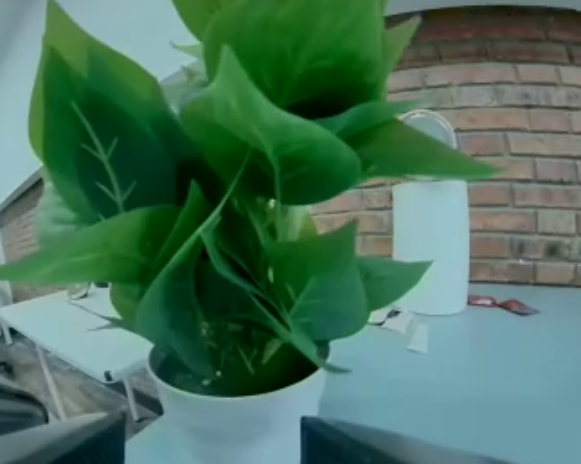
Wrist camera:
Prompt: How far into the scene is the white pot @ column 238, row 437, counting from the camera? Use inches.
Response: It's about 3.9in away.

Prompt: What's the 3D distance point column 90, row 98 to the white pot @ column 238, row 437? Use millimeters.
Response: Best guess: 150mm.

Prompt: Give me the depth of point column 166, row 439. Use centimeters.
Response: Point column 166, row 439 sits about 15.5cm away.

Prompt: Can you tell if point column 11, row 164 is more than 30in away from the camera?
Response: yep

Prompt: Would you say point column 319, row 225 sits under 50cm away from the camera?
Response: nope

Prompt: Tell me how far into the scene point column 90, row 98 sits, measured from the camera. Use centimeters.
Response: 7.4cm or so.

